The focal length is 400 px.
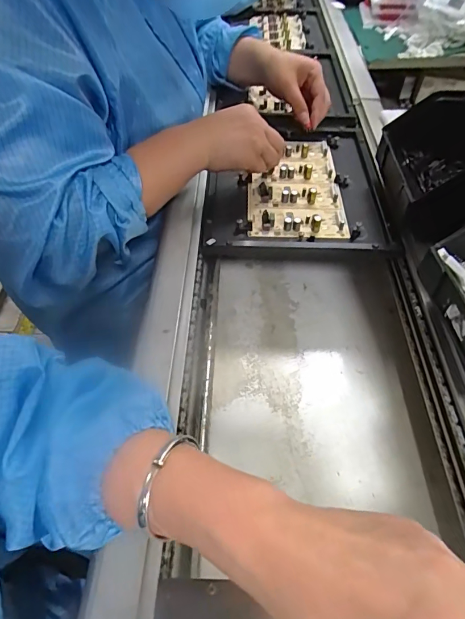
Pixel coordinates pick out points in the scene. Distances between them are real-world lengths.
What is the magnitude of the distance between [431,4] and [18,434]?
108.4 centimetres

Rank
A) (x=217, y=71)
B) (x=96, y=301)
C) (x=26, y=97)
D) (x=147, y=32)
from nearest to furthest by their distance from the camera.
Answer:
(x=26, y=97)
(x=147, y=32)
(x=96, y=301)
(x=217, y=71)

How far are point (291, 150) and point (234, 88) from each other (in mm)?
214

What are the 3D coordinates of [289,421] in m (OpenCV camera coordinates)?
(0.064, 0.128, 0.455)

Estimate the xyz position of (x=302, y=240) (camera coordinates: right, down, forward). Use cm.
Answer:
(8.4, -8.2, 47.7)

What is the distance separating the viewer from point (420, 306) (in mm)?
427

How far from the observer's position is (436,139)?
52.8 cm

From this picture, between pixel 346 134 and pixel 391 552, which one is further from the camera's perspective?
pixel 346 134

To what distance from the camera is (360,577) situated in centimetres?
17.6

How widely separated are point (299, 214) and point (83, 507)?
40.6 cm

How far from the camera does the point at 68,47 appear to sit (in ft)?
1.177

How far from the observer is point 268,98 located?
2.375 ft

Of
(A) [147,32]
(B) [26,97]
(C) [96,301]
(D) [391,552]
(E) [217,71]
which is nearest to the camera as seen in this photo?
(D) [391,552]

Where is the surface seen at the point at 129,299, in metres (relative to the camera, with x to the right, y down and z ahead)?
(-0.160, -0.015, 0.620)

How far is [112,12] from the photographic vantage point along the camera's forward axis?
416mm

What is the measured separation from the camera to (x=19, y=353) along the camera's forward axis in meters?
0.268

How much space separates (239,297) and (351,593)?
42.4cm

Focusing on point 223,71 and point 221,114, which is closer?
point 221,114

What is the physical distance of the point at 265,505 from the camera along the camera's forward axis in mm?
211

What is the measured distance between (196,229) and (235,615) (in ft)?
1.244

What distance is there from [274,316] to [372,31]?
0.836 m

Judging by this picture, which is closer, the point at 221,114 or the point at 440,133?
the point at 221,114

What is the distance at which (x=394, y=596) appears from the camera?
168 millimetres
